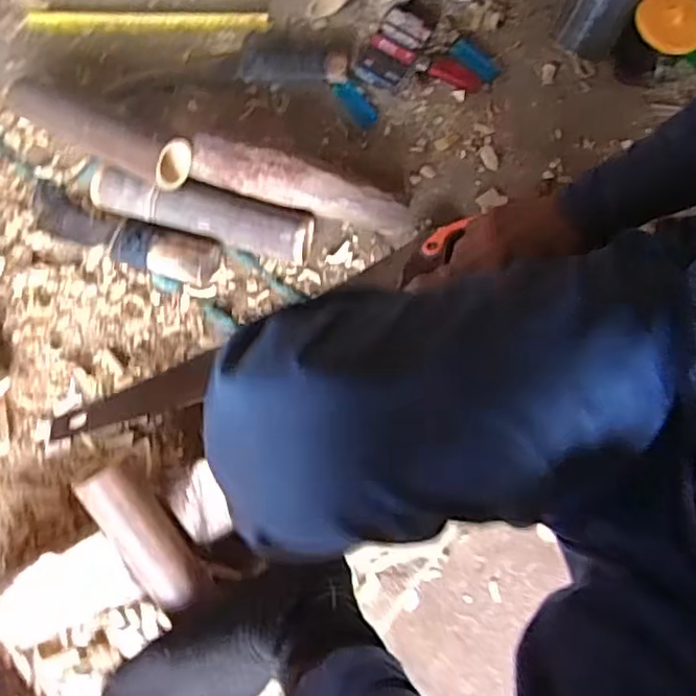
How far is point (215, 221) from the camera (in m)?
0.695
